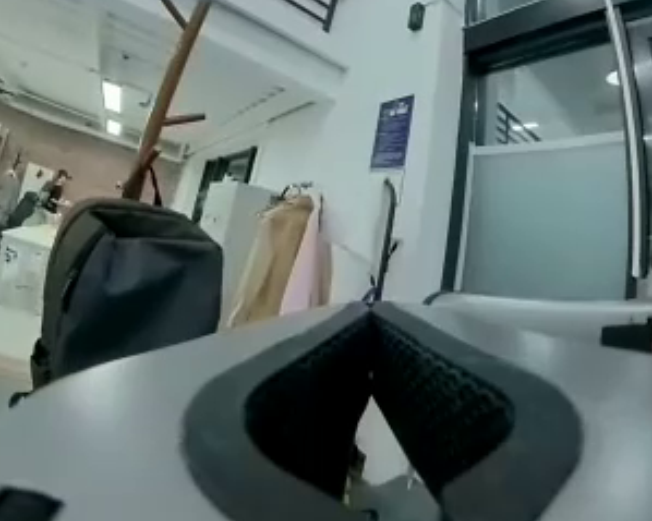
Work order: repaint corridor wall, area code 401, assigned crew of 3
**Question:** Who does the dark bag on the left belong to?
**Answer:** Can't tell from the photo.

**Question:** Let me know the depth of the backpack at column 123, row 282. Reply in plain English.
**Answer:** The range from the camera to the backpack at column 123, row 282 is 19.1 inches.

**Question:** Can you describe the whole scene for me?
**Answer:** This is a tilted indoor view past the dark jaws of a gripper, with a rounded grey surface in the foreground. A dark bag and a wooden pole are on the left, and tan and pink garments hang near a white wall with a blue sign. On the right is a dark-framed door with a frosted panel and a long metal handle.

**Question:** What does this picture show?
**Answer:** It shows an indoor room seen from behind a dark gripper, with a dark bag on the left, some garments hanging in the middle and a glass door on the right.

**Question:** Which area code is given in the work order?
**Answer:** 401

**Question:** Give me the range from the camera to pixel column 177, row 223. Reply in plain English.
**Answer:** The camera is separated from pixel column 177, row 223 by 23.7 inches.

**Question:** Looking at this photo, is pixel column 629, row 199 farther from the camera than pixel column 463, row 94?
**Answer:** Nope

